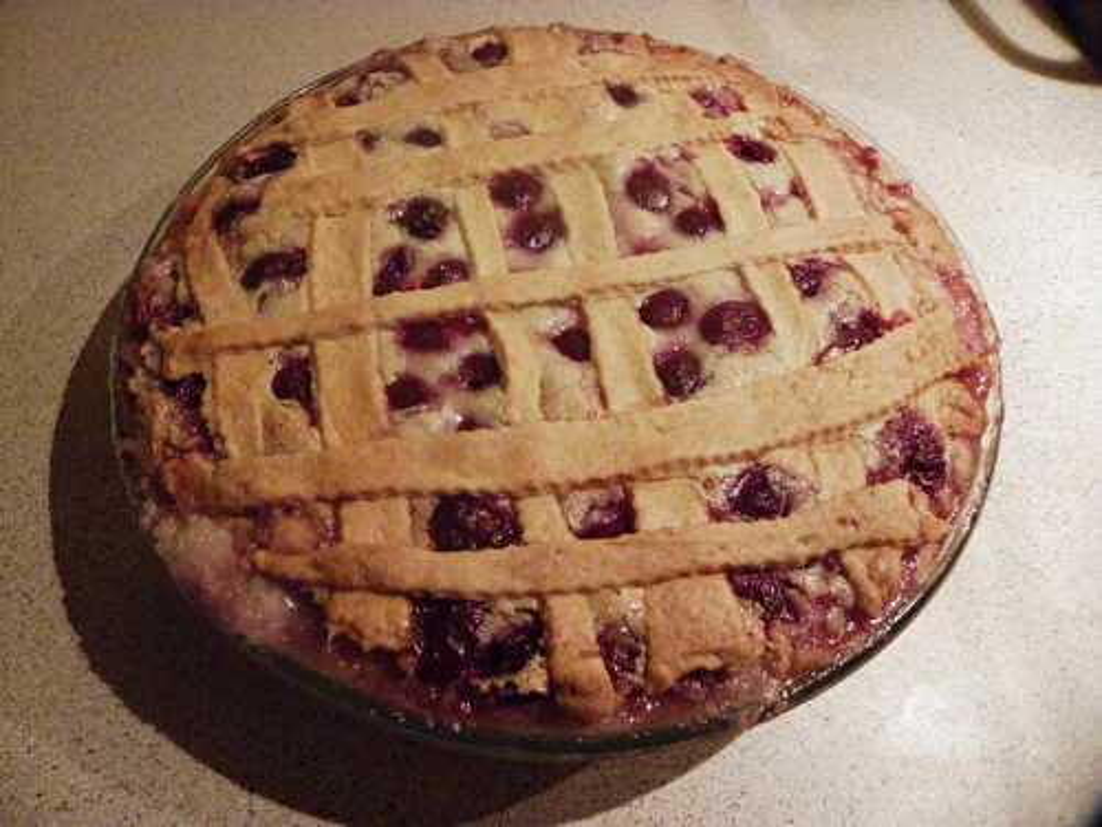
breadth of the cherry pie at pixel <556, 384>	242 mm
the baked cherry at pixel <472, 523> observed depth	387 mm
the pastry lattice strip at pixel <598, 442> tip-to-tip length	216 mm
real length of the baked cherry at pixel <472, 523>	24 mm
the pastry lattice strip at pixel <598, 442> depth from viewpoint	393 mm
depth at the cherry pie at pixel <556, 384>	407 mm
